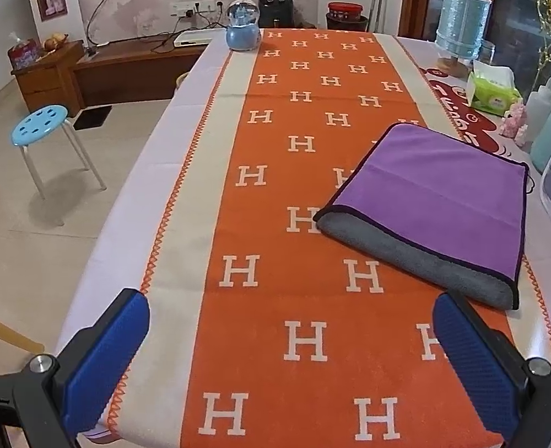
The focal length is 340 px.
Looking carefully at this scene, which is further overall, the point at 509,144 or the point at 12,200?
the point at 12,200

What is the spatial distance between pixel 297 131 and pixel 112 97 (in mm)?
2131

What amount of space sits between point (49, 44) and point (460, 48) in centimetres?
258.7

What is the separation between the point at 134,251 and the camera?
430mm

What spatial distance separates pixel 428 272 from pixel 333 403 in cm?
19.6

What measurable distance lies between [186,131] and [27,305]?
122.7 cm

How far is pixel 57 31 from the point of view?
1.97 m

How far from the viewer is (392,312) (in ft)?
1.20

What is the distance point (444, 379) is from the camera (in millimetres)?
306

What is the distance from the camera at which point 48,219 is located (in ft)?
4.89

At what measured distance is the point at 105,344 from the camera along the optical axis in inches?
3.31

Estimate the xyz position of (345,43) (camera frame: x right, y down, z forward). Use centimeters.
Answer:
(21.5, -55.1, 92.2)

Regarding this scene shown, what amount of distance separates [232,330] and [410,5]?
182.2cm

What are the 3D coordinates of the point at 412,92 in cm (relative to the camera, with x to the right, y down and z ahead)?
(32.5, -30.7, 71.2)

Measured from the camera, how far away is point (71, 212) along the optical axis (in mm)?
1517

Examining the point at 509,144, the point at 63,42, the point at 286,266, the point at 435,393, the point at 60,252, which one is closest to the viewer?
the point at 435,393

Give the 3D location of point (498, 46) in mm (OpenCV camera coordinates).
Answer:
(704, -545, 789)

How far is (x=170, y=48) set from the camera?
193.6 cm

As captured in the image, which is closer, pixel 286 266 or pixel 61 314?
pixel 286 266

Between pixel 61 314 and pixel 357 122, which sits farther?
pixel 61 314

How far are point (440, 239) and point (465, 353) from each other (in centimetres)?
38.0

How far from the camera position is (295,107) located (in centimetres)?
65.9

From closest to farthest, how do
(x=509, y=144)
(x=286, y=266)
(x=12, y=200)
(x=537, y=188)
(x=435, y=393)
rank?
1. (x=435, y=393)
2. (x=286, y=266)
3. (x=537, y=188)
4. (x=509, y=144)
5. (x=12, y=200)
